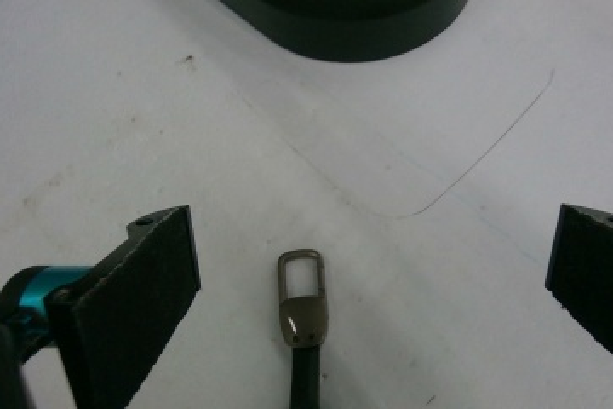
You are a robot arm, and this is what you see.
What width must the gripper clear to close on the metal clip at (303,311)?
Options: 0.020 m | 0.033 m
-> 0.020 m
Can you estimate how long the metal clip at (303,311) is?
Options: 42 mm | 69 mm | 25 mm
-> 42 mm
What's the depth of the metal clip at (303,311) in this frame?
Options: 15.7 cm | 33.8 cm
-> 15.7 cm
